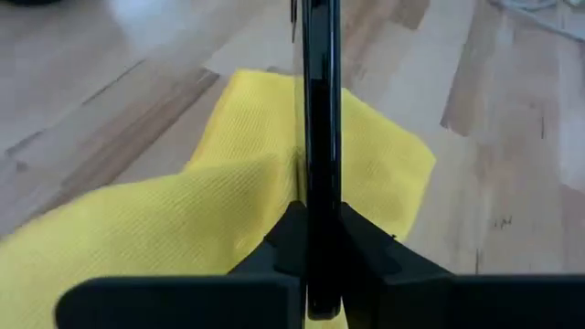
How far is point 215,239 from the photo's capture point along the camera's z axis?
136 millimetres

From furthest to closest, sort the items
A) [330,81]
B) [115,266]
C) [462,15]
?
[462,15] > [115,266] > [330,81]

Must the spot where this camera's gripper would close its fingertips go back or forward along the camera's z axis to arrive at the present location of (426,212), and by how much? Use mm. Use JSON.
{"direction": "forward", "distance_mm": 80}

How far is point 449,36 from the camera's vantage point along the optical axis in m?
0.299

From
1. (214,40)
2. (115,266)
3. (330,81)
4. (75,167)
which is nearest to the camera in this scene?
(330,81)

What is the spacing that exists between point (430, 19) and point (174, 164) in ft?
0.965

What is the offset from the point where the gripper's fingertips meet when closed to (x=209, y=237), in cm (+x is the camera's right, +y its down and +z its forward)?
(-4.9, 1.3, 2.6)

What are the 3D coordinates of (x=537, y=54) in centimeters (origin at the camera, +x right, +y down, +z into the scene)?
(25.3, -11.8, 30.6)

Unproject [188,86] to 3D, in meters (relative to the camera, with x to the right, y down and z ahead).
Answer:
(-0.075, -0.057, 0.209)

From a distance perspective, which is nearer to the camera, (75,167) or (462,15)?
(75,167)

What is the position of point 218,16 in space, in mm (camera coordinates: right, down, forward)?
(-67, -131, 257)

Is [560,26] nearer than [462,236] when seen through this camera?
No

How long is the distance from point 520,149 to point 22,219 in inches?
12.83

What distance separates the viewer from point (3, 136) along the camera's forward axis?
0.167 m

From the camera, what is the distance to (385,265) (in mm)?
63

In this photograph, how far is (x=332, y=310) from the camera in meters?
0.086

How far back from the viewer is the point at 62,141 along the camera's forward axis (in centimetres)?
17.1

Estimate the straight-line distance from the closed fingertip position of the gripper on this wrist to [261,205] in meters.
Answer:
0.046

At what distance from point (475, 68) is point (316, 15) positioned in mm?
266

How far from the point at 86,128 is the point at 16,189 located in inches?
1.85

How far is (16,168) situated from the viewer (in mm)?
158

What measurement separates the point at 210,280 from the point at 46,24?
11.07 inches

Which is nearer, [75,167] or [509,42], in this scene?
[75,167]

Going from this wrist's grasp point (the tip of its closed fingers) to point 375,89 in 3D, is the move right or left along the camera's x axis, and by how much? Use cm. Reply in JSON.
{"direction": "right", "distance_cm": 5.5}

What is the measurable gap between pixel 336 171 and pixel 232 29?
214 mm

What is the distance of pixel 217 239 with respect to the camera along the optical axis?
0.137 m

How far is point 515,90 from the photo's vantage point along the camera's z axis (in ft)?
0.880
